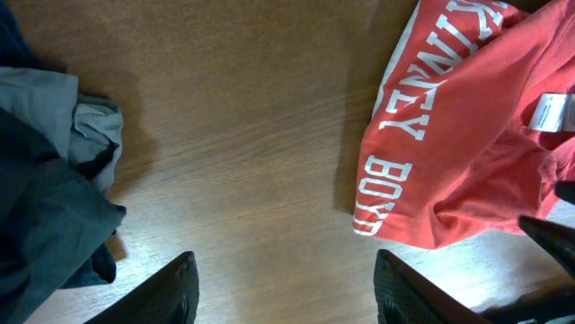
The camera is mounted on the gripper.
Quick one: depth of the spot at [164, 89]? approximately 25.9 centimetres
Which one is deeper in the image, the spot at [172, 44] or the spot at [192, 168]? the spot at [192, 168]
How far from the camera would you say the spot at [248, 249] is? approximately 33.1 centimetres
